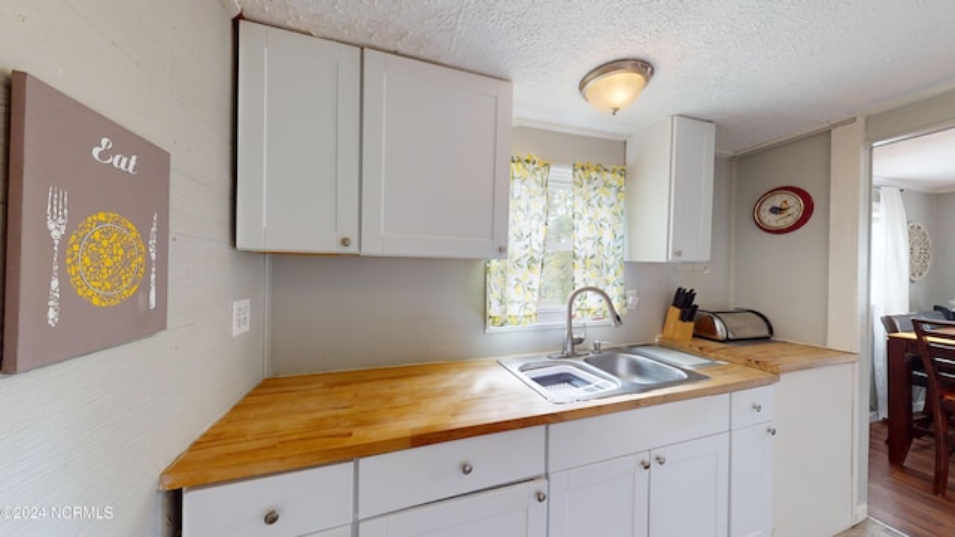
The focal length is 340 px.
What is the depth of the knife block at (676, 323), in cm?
200.0
